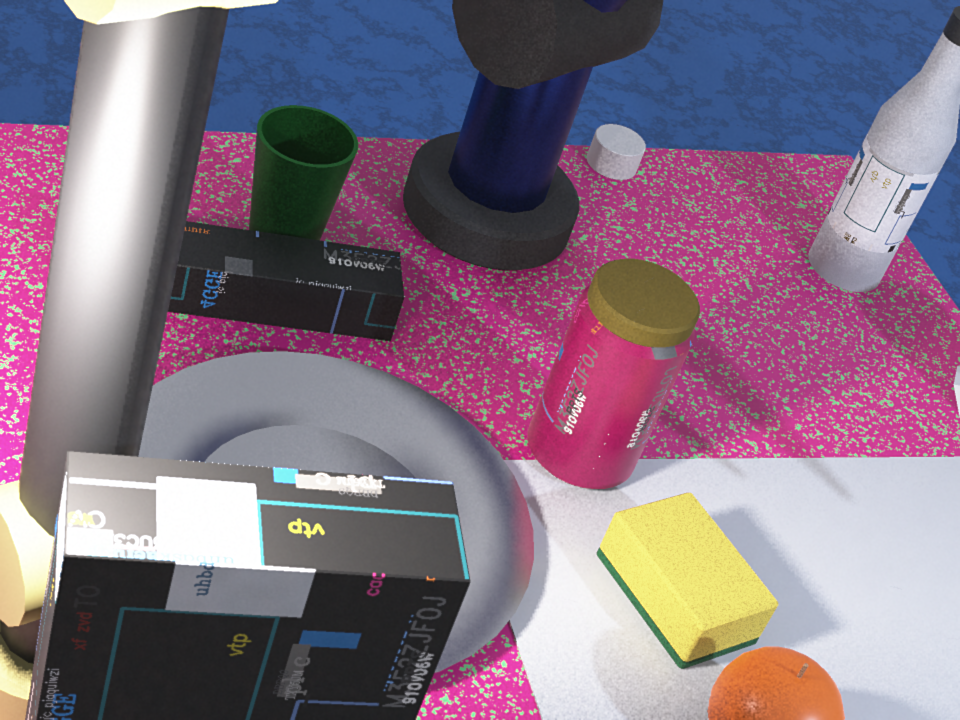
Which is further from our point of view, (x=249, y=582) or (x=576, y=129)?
(x=576, y=129)

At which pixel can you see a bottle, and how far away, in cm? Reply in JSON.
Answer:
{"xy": [892, 172], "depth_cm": 128.2}

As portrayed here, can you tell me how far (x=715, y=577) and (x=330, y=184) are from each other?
362 mm

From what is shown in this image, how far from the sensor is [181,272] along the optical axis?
3.630 feet

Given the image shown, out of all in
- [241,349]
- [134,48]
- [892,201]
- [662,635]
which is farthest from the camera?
[892,201]

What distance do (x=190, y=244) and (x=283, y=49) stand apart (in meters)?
1.58

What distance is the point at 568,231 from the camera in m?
1.27

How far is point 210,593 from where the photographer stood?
2.334ft

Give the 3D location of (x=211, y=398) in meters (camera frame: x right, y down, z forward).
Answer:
(-0.163, 0.023, 1.063)

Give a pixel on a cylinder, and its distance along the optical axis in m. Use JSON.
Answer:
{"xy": [616, 151], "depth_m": 1.365}

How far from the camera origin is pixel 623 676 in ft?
3.29

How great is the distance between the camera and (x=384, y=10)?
9.230ft

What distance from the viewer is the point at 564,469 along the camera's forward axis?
109.3 centimetres

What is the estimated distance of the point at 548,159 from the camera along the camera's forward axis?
1.23 metres

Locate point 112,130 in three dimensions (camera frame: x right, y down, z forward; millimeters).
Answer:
(-137, -86, 651)

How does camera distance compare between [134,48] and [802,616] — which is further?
[802,616]

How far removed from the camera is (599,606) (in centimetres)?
103.6

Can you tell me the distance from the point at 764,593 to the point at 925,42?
242.4 cm

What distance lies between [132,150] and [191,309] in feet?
1.56
